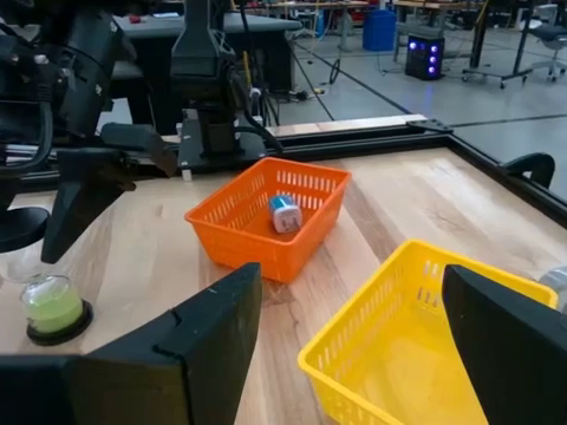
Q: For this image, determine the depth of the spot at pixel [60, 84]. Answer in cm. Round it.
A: 27 cm.
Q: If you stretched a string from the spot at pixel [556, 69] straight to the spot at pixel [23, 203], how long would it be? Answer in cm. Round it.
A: I get 552 cm.
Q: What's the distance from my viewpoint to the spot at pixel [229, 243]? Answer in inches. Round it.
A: Its depth is about 14 in.
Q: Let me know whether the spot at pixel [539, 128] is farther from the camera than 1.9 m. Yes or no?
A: yes
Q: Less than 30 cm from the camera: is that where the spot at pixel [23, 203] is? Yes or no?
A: no
